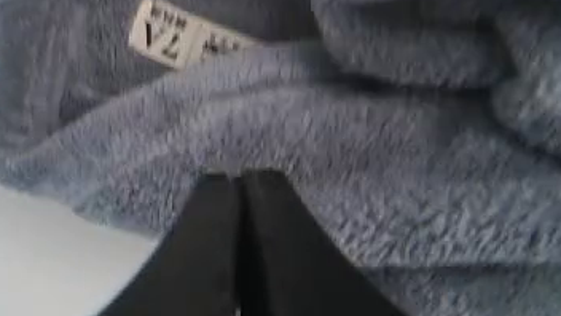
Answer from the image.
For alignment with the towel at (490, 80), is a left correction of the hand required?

no

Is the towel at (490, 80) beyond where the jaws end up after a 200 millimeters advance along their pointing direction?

no

